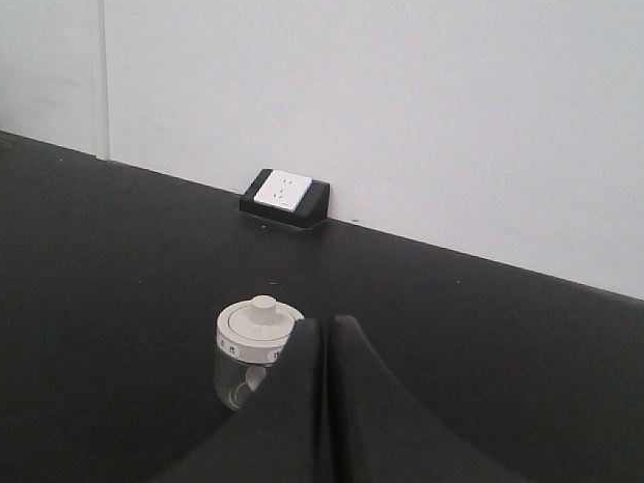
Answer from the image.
Nearer to camera: pixel 509,263, or pixel 10,312?
Pixel 10,312.

Nearer to camera: pixel 252,171, or pixel 512,173?
Pixel 512,173.

Nearer to camera: pixel 584,308, or pixel 312,404?
Pixel 312,404.

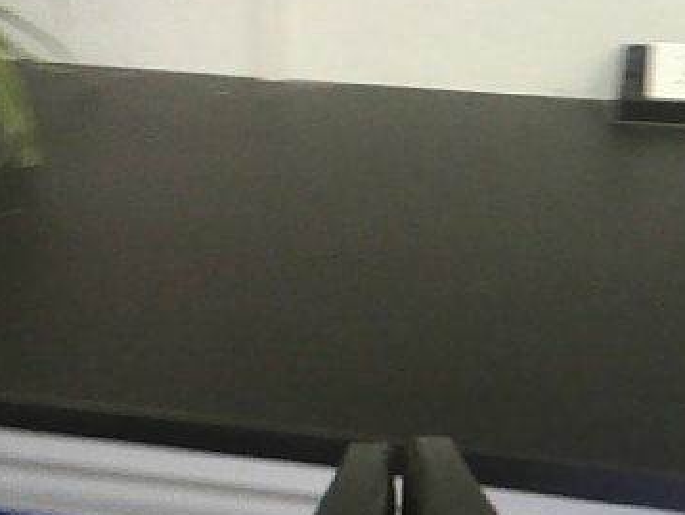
Nearer to camera: pixel 398,313, or pixel 41,156?
Pixel 398,313.

Nearer to camera: pixel 155,385, or pixel 477,89?
Pixel 155,385.

Nearer to camera: pixel 483,246, or pixel 475,408?
Pixel 475,408.

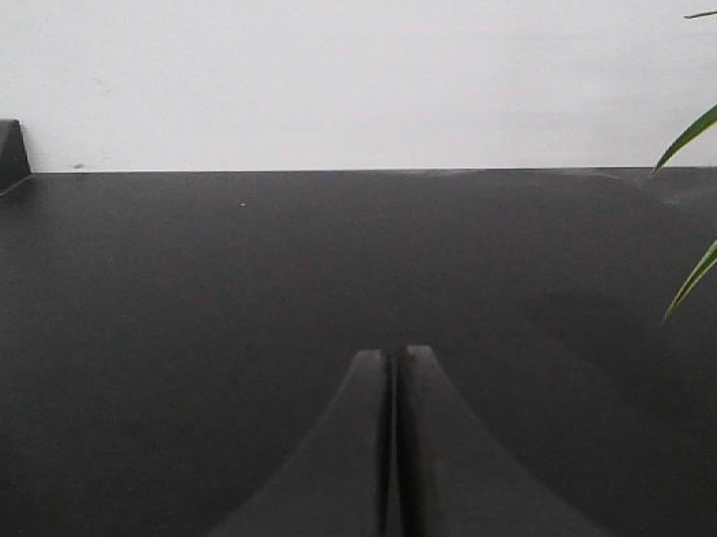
Nearer to camera: pixel 693,165, or pixel 698,196?
Pixel 698,196.

Nearer to camera: pixel 155,208, or pixel 561,163?
Pixel 155,208.

